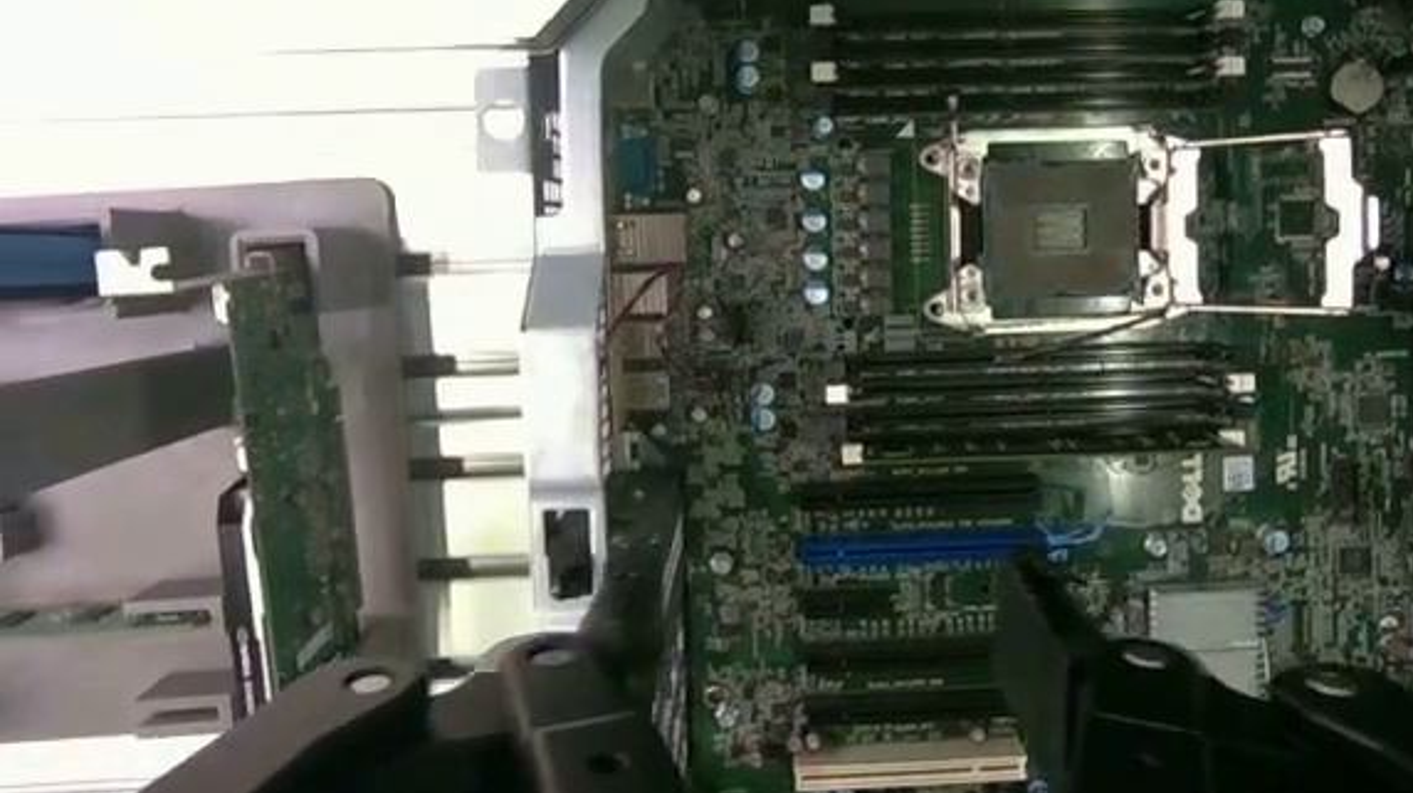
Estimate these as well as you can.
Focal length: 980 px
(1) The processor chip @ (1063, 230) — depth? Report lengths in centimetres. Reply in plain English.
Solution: From the viewpoint of this photo, the processor chip @ (1063, 230) is 36 centimetres away.
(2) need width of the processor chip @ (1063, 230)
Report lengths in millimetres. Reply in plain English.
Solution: The processor chip @ (1063, 230) is approximately 57 millimetres in width.
